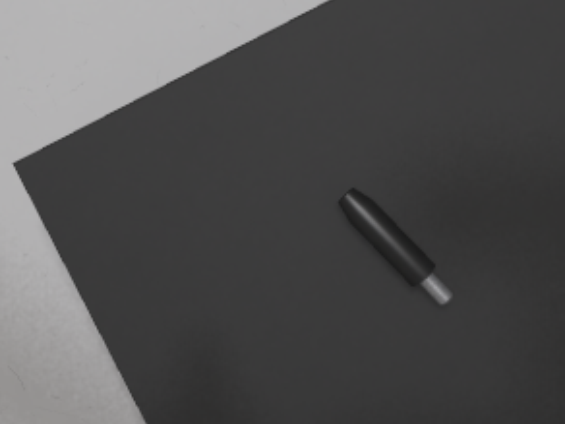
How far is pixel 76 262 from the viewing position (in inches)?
13.99

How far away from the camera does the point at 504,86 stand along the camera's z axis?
0.34m

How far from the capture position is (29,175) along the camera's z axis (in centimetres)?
35.2

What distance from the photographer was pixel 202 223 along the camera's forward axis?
1.151ft

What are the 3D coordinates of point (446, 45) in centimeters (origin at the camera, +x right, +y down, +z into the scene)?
(5.0, -5.1, 33.8)

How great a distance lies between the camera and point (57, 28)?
1.454ft

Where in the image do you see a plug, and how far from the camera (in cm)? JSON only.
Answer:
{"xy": [393, 244], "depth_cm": 33.7}

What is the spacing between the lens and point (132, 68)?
17.45 inches

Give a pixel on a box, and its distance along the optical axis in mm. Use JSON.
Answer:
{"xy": [504, 169], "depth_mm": 342}

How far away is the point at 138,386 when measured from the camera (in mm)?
360

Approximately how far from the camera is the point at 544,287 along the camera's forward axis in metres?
0.35

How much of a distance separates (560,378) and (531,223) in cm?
5.1

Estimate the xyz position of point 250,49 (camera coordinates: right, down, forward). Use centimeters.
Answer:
(-1.0, -5.1, 34.2)
